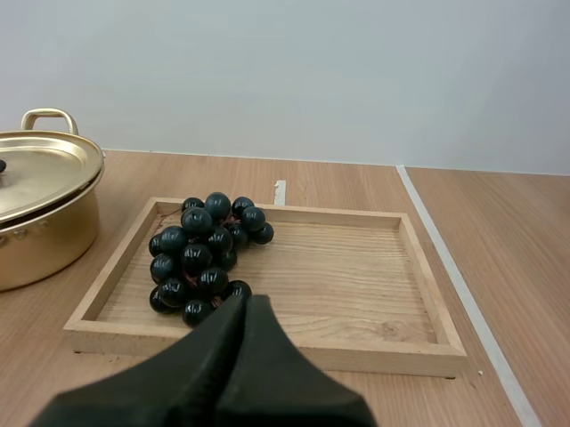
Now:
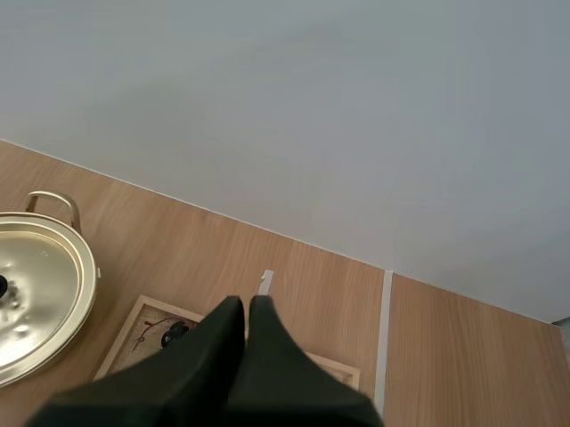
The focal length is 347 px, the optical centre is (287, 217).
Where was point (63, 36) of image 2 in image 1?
out of view
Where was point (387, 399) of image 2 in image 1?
[449, 244]
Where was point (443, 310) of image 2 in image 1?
[468, 182]
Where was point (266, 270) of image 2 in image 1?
[278, 181]
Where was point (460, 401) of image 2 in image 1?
[527, 234]
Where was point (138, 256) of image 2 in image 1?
[143, 189]
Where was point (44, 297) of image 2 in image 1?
[48, 174]
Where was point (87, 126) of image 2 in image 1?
[80, 83]
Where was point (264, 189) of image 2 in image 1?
[256, 96]
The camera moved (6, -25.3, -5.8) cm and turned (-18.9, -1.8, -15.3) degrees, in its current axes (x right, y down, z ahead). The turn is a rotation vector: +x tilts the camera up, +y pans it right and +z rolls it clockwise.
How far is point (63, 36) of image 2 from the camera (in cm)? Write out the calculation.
In image 1: out of view, so can't triangulate
Estimated depth ≈ 31.5 cm
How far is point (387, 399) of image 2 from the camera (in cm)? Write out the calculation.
In image 1: (449, 244)
Lens distortion: small
Corrected for the turn = (449, 244) rotated by (18.9, 1.8, 15.3) degrees = (466, 174)
Shift in y = 174 - 399 = -225 px
Pixels from centre = 174 - 217 = -43 px
Depth = (focal length × move down - pixels from centre × move ahead) / shift = (347 × (-25.3) - (-43) × (-5.8)) / (-225) = (-8779.1 - 249.4) / (-225) = -9028.5 / (-225) = 40.1 cm
